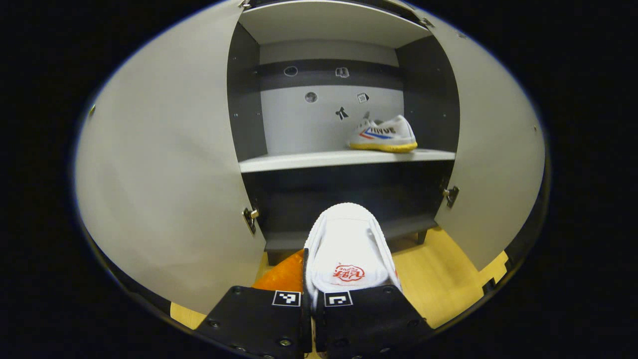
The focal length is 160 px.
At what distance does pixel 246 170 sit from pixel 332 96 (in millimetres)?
361

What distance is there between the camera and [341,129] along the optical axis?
1.548ft

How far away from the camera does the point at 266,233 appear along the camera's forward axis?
13.49 inches

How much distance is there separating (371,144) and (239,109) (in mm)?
279

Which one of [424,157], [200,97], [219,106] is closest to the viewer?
[200,97]

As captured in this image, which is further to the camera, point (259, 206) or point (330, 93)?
point (330, 93)

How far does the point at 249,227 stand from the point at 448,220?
1.422ft

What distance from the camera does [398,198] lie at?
0.43m

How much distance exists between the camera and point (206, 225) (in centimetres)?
14.2

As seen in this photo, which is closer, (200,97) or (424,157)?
(200,97)

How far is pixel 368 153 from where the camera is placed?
253 mm

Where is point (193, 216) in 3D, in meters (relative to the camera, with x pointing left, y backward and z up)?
(0.127, -0.122, -0.041)

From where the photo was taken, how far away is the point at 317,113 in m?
0.44

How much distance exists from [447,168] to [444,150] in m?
0.05

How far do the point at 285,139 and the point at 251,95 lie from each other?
192 mm

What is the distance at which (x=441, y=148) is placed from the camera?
0.30 metres

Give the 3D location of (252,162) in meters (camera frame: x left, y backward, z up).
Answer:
(0.104, -0.240, 0.035)

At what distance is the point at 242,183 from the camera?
0.826ft

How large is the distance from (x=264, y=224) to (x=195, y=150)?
0.29 metres

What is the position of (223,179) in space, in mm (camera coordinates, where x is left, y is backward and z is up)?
(129, -190, 3)

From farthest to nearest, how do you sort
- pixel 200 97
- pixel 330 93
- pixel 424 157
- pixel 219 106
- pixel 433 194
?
1. pixel 330 93
2. pixel 433 194
3. pixel 424 157
4. pixel 219 106
5. pixel 200 97

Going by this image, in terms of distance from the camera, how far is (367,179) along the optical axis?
1.710 ft

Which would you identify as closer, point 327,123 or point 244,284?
point 244,284
